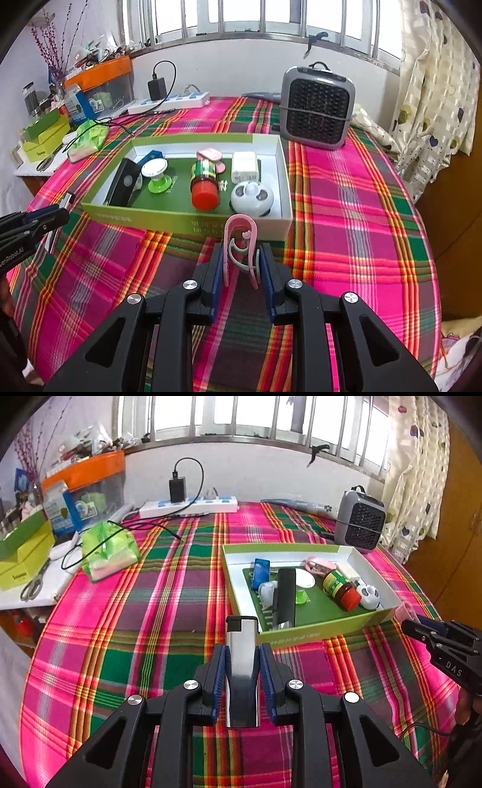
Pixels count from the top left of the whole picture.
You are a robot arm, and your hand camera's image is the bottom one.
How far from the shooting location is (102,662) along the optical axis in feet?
0.491

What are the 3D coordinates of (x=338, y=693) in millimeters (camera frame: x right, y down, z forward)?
(96, 91, 148)

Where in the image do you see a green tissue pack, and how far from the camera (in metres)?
[109,550], 0.219 metres

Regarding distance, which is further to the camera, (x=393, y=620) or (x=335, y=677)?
(x=393, y=620)

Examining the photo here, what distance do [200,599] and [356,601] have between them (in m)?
0.197

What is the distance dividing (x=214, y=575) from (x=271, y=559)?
9.0 centimetres

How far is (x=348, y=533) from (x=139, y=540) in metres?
0.419

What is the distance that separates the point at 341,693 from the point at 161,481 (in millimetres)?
735

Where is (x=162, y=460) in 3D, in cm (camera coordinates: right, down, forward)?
(-26.6, -47.8, 46.1)

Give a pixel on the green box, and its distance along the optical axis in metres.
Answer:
[301,635], 0.168 metres

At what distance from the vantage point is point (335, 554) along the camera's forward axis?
29.3 cm

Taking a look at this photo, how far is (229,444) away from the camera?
1.501 ft

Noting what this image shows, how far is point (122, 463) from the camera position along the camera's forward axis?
399 mm

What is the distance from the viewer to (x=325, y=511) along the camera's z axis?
456 millimetres

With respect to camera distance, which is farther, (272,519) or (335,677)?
(272,519)

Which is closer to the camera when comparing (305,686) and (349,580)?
(305,686)

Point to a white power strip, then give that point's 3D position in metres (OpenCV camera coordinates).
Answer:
[192, 509], at (-0.118, -0.226, 0.405)

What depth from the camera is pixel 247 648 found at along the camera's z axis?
0.119 metres

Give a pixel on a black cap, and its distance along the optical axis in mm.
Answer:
[233, 625], 125 mm

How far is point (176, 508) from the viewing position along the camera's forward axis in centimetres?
39.6

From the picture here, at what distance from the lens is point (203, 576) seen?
0.817 feet
